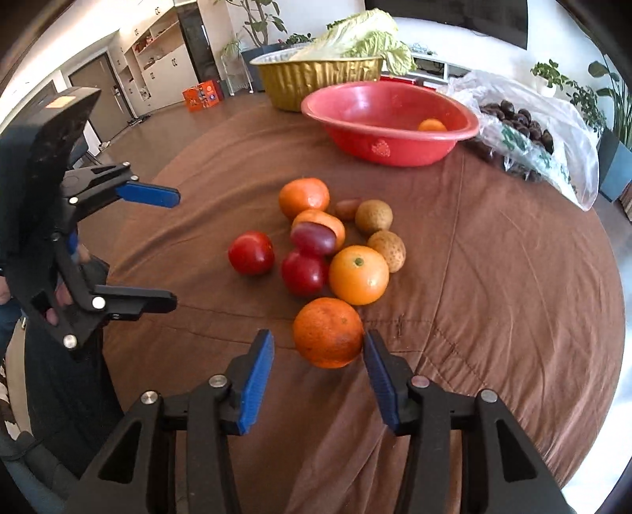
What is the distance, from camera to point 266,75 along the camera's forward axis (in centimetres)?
28.8

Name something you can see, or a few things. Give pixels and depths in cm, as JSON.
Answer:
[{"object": "dark orange", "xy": [328, 332], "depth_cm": 11.0}]

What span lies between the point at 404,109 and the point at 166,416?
0.379 meters

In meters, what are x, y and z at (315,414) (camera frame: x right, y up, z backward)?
(-0.001, -0.076, -0.115)

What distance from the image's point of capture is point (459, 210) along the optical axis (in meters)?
0.182

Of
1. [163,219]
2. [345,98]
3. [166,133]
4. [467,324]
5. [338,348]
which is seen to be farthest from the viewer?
[166,133]

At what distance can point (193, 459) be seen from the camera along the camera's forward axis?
4.3cm

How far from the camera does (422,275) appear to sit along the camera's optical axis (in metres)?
0.153

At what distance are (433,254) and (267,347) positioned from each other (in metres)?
0.130

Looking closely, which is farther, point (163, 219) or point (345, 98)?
point (345, 98)

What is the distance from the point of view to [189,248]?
0.197m

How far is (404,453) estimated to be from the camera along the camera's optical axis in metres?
0.096

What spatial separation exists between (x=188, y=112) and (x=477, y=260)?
3334 mm

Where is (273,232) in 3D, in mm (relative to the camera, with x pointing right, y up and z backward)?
(-35, 33, -191)

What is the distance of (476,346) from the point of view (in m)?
0.121

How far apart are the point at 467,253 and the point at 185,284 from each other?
222 millimetres

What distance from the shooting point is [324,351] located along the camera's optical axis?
0.108 metres

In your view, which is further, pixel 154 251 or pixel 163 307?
pixel 154 251
